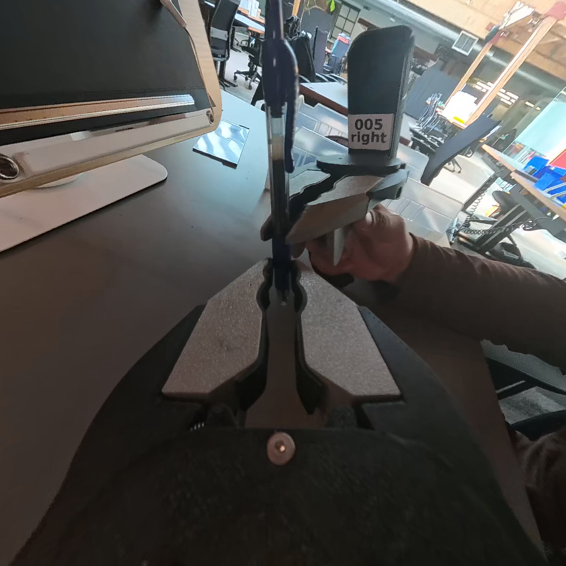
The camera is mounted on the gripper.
Check whether the distance from the camera to pixel (411, 378) is below 40 mm. Answer yes or no.
Answer: No
Check whether the distance from the camera to pixel (97, 324) is below 270 mm. Answer yes or no.
Answer: Yes
Check whether the distance from the camera to pixel (462, 102) is below 8000 mm. Answer yes or no.
Answer: Yes
Check whether the distance from the camera to pixel (1, 554) is below 210 mm. Answer yes or no.
Answer: Yes
Check whether the distance from the camera to pixel (297, 296) is below 70 mm. Answer yes or no.
Answer: No
Check whether the distance from the camera to pixel (537, 106) is below 1900 mm. Answer yes or no.
Answer: No
what depth is pixel (316, 11) at
Tell me briefly.
Answer: Maybe 4584 mm.
Please give distance of pixel (1, 554) from pixel (462, 102). Tell me briefly.
Answer: My estimate is 6957 mm.
